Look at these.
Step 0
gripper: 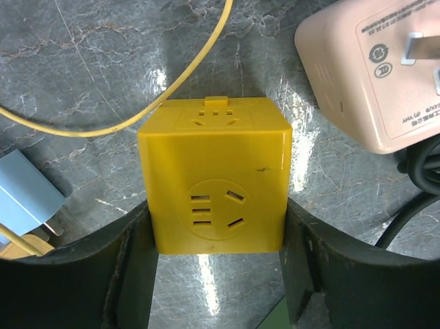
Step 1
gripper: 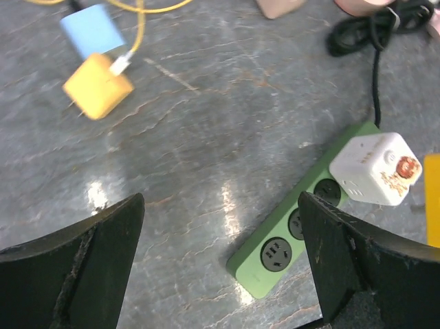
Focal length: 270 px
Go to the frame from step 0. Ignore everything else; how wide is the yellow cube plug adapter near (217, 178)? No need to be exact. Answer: Around 6 cm
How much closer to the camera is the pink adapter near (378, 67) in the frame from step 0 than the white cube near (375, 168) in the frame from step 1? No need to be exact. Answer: 16 cm
